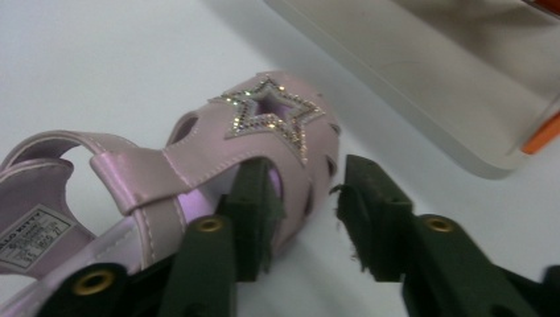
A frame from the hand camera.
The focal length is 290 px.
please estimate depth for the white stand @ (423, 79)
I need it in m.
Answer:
0.206 metres
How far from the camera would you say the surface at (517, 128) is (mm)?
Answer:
192 millimetres
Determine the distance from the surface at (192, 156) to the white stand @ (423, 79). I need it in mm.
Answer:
183 millimetres
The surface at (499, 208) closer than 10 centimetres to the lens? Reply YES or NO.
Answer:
NO
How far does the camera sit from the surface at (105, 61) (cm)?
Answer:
18.2 centimetres
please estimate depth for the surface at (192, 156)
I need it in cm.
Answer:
9.2 centimetres
